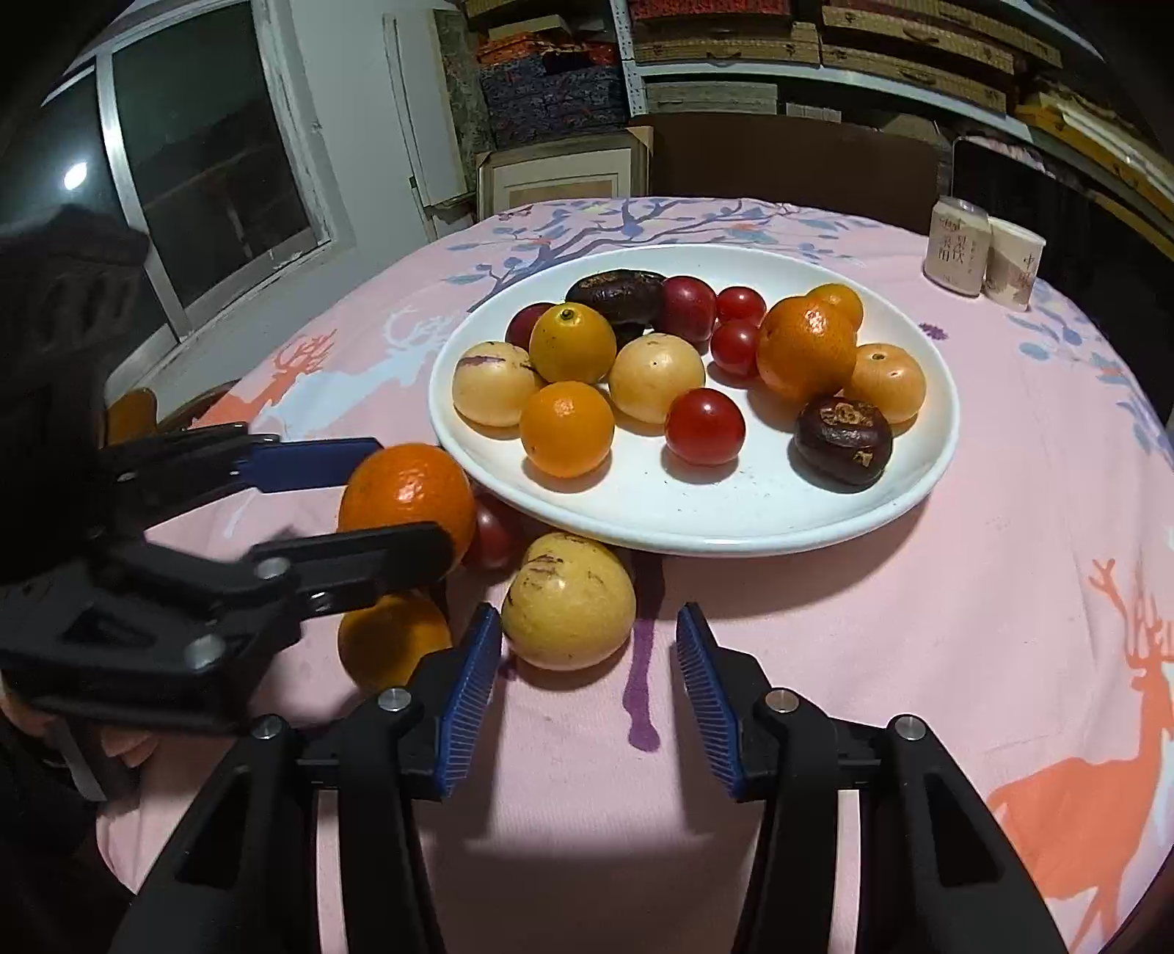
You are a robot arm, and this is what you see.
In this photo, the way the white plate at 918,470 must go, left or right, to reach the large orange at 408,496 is left.
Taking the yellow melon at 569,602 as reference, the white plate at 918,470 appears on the right side in the photo.
